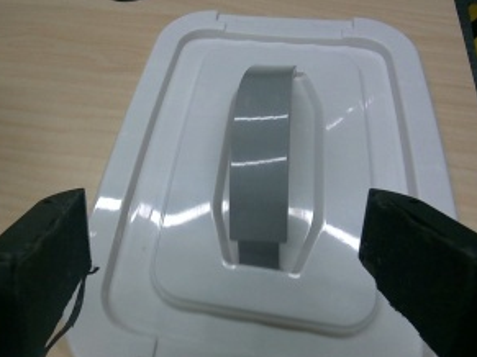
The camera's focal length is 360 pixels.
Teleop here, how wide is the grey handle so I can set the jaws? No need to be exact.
23 millimetres
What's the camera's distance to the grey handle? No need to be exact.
142 millimetres
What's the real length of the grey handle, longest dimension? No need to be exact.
90 millimetres
